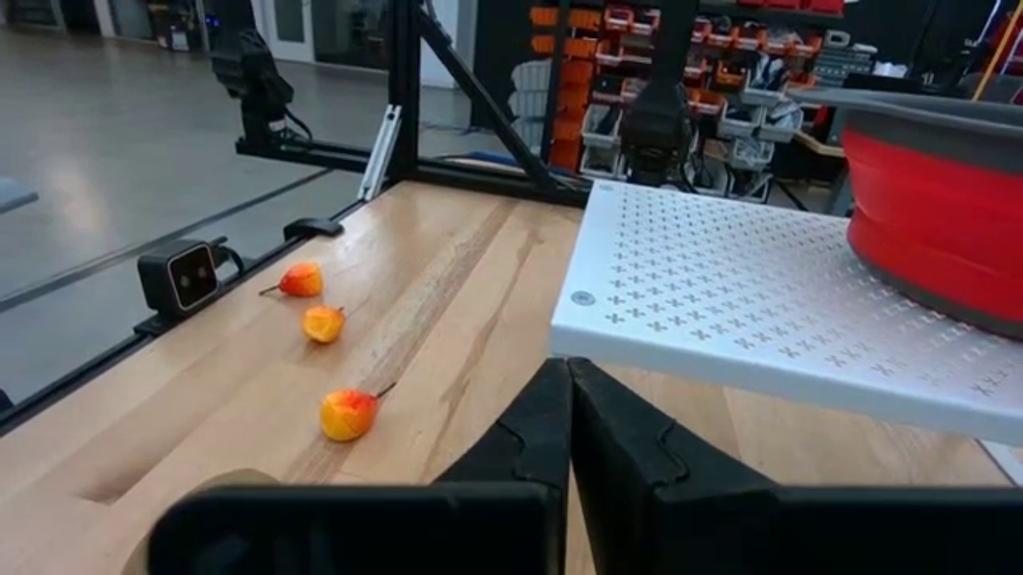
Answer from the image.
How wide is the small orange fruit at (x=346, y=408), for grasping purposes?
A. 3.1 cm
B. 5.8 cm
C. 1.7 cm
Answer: A
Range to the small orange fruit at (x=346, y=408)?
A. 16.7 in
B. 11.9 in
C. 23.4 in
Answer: B
